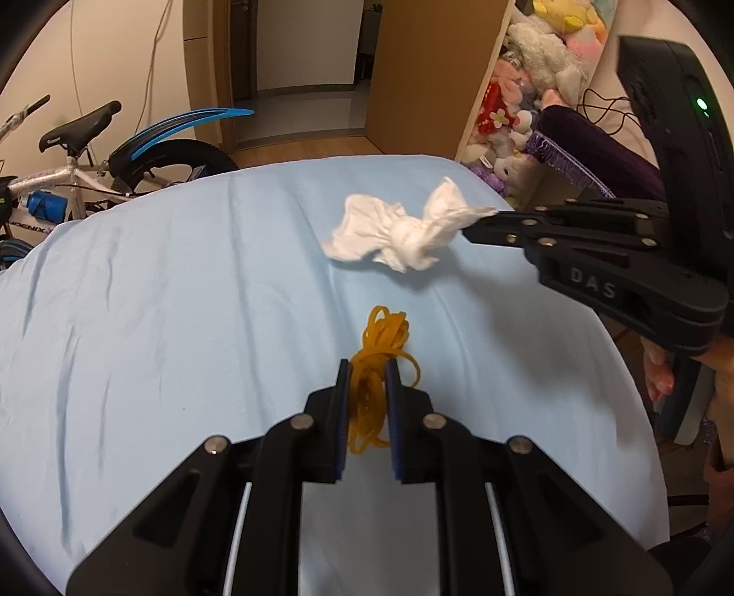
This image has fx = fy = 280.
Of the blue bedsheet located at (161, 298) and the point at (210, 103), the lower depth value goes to the blue bedsheet located at (161, 298).
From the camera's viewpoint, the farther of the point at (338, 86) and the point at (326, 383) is the point at (338, 86).
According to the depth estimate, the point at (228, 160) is 24.0 inches from the camera.
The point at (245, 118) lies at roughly 61.2 inches from the camera.
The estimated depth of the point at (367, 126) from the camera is 55.3 inches.
